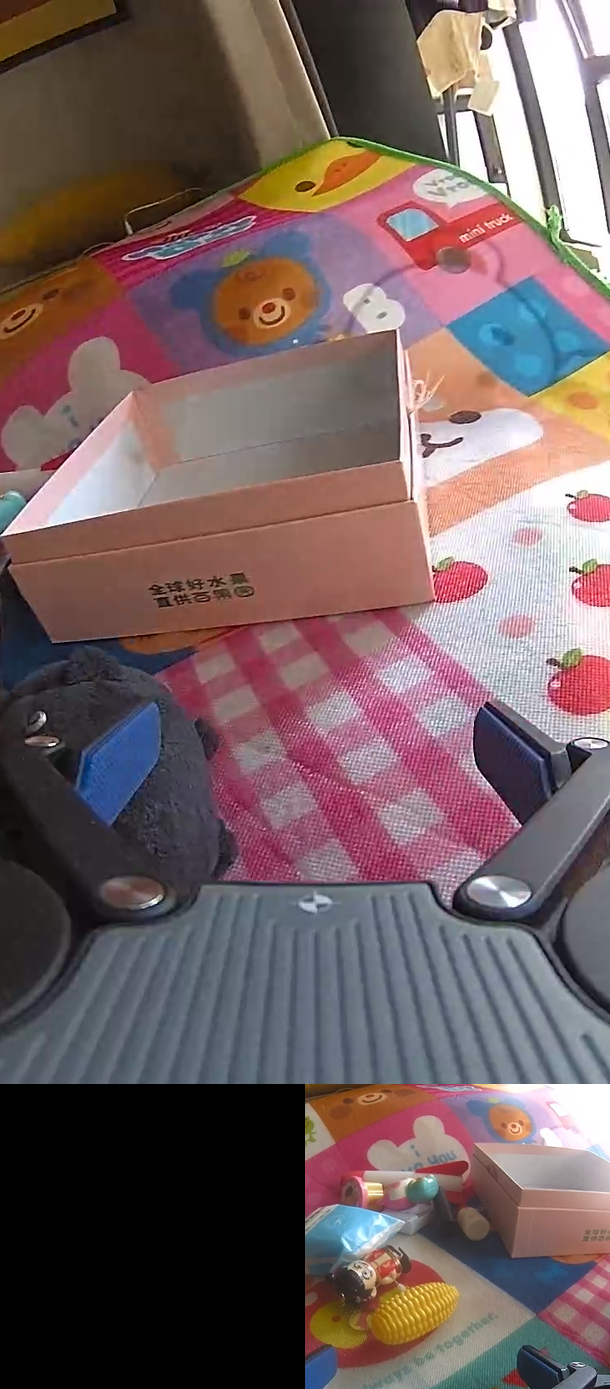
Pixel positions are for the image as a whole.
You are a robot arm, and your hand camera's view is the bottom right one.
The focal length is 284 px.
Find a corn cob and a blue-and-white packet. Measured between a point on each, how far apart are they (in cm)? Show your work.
Corn cob: pixel (415, 1316), depth ≈ 17.2 cm
Blue-and-white packet: pixel (334, 1240), depth ≈ 21.7 cm
Offset in the image plane ≈ 8.5 cm
Depth offset = 21.7 − 17.2 = 4.5 cm
Total distance = √(offset in the image plane² + depth offset²) = √(8.5² + 4.5²) = 9.6 cm
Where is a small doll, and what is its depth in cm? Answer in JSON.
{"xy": [368, 1271], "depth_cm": 21.1}
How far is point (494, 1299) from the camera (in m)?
0.215
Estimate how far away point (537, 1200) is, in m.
0.220
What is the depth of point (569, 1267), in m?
0.241
